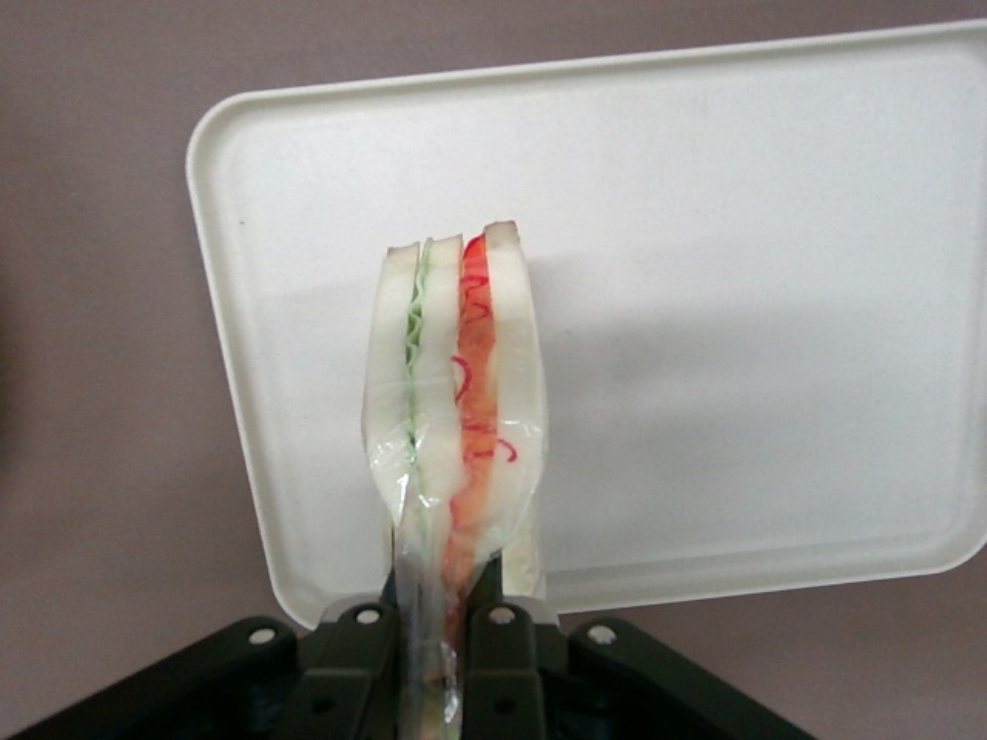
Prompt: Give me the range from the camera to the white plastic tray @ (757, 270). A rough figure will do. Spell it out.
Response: Twenty-nine centimetres

